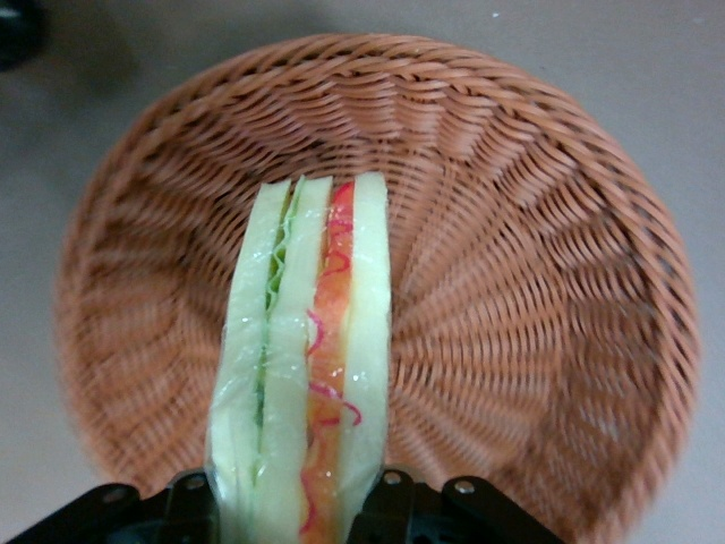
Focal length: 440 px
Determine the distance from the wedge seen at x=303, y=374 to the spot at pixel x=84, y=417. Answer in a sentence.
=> That's roughly 16.4 centimetres.
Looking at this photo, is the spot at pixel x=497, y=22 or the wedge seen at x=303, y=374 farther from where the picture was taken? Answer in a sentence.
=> The spot at pixel x=497, y=22 is farther.
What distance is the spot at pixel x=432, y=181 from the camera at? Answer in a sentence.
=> The depth is 21.7 centimetres.
